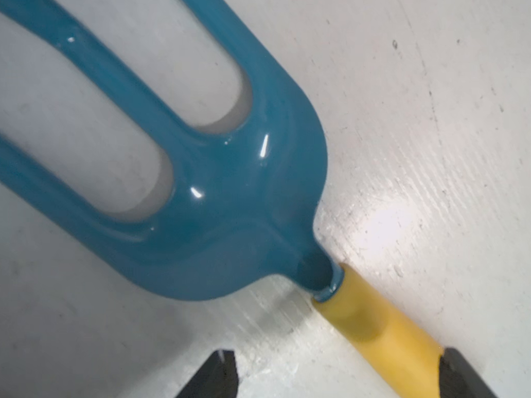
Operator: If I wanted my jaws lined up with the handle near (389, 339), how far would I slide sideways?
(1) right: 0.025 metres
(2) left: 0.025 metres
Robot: (1)
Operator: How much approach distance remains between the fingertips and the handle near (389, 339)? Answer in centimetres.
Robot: 1.5 centimetres
